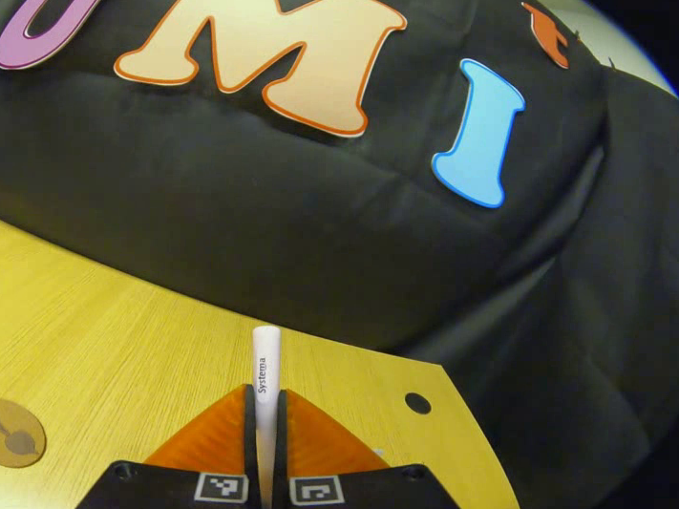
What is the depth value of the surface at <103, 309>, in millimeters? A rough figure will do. That's 308 mm.
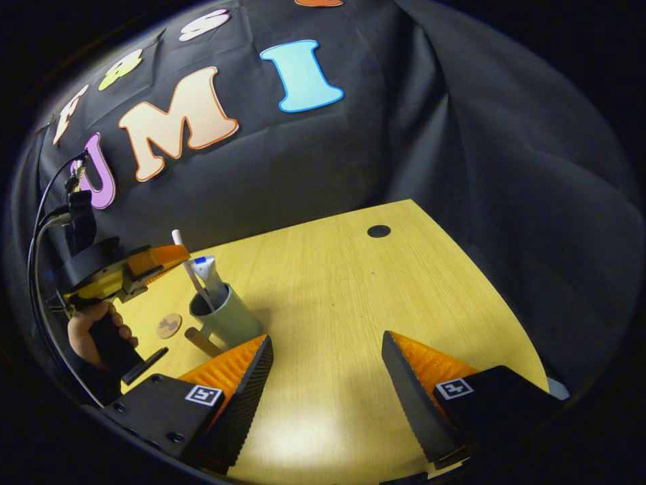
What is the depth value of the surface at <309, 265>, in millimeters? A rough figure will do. That's 448 mm.
